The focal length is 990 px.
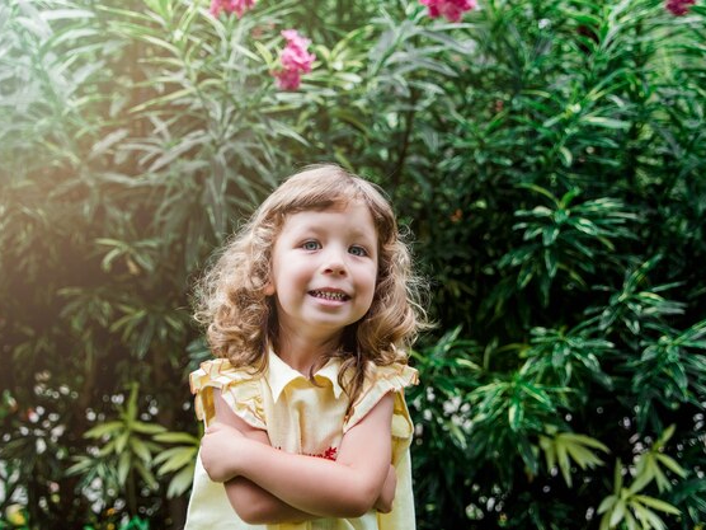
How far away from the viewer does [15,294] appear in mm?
3371

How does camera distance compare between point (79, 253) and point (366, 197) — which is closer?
point (366, 197)

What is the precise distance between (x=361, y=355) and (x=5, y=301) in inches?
80.8

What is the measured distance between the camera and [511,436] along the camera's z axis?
2858 millimetres

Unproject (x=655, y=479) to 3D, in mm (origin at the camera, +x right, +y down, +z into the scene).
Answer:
(951, 674, 3108)

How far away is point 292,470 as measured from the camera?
1477mm

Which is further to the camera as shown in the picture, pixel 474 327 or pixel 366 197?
pixel 474 327

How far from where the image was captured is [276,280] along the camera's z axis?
1.68 meters

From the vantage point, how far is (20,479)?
3.43m

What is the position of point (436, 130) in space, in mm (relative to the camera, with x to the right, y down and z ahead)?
(276, -447, 3280)

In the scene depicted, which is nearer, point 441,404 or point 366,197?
point 366,197

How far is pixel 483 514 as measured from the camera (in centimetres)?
328

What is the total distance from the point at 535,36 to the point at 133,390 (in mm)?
1762

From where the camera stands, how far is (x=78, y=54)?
2782mm

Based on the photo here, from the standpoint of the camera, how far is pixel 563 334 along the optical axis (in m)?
2.99

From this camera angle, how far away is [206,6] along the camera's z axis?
113 inches

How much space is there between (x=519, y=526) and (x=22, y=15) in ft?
7.05

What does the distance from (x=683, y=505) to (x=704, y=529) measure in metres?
0.21

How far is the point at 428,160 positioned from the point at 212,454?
1.92 meters

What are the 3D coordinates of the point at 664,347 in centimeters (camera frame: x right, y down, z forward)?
(88, 23, 280)

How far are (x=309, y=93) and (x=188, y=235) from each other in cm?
55
